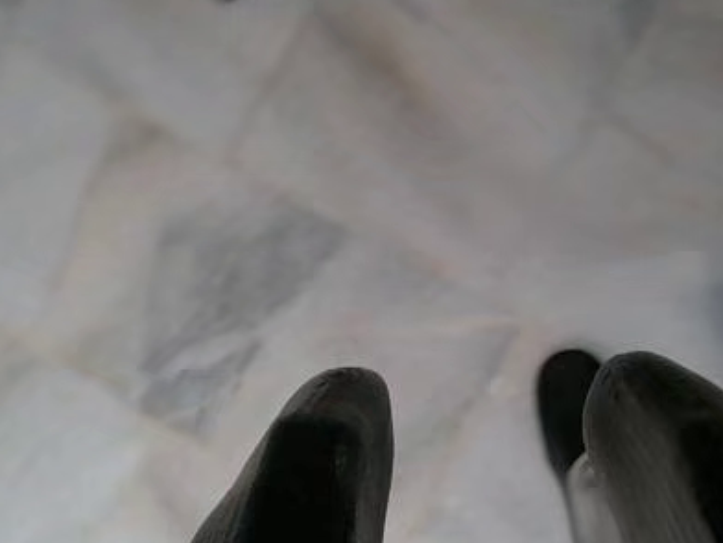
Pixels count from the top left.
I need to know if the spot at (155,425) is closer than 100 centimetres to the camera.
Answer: Yes.
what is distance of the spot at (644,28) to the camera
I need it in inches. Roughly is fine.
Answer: 26 inches.
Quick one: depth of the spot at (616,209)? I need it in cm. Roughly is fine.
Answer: 64 centimetres.
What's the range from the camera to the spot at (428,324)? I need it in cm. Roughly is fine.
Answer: 68 centimetres.
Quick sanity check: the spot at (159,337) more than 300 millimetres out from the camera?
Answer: Yes.
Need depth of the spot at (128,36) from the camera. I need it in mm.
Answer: 848 millimetres.
